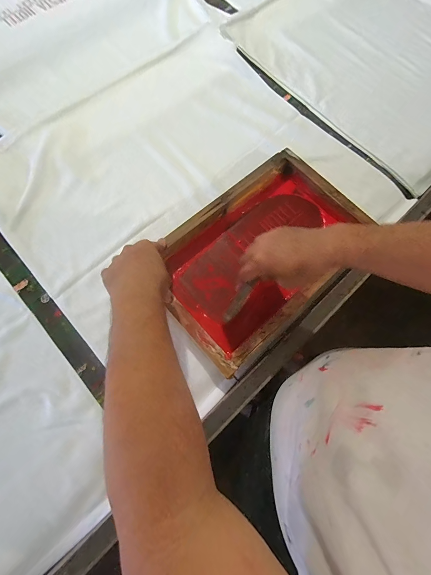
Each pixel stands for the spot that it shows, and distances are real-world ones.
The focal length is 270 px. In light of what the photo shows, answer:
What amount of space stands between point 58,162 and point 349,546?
0.74 meters

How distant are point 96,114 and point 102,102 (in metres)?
0.04

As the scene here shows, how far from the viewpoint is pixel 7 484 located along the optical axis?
1.347 ft

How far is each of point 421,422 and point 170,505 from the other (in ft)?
0.73

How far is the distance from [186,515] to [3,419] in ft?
1.36

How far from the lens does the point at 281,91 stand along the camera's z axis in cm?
69.1

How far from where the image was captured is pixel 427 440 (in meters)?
0.22

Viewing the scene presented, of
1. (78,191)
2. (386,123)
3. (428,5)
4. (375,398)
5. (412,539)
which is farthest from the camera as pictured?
(428,5)

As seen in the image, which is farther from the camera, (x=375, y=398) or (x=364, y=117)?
(x=364, y=117)

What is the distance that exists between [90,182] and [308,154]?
501 millimetres

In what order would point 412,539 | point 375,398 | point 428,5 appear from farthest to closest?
point 428,5 → point 375,398 → point 412,539

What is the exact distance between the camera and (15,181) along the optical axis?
559 mm

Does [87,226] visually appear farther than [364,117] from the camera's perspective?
No

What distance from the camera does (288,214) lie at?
573 mm

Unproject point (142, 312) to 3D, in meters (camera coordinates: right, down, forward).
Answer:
(-0.081, 0.027, 0.297)

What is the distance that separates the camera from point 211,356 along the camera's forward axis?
0.44 m

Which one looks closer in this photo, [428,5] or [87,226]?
[87,226]

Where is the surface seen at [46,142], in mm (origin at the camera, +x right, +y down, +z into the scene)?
(-369, -315, 585)

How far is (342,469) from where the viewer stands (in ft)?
0.79

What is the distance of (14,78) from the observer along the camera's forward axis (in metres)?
0.67

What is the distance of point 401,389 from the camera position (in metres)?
0.28

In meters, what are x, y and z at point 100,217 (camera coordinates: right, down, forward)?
(-0.242, -0.146, 0.563)

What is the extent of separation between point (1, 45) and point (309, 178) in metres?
0.88
